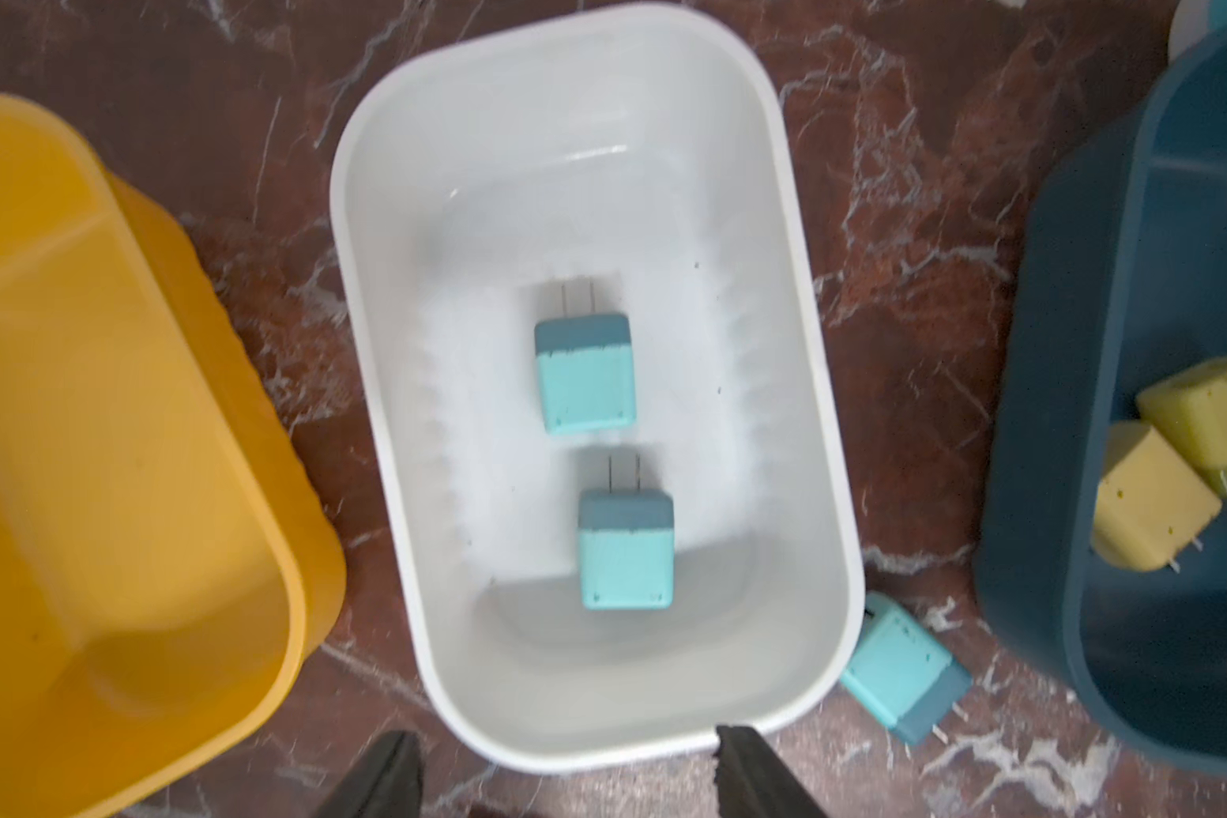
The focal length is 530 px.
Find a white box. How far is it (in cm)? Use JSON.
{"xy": [819, 443], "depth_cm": 19.0}
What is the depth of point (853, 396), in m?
0.251
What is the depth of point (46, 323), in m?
0.257
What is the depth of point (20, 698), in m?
0.231
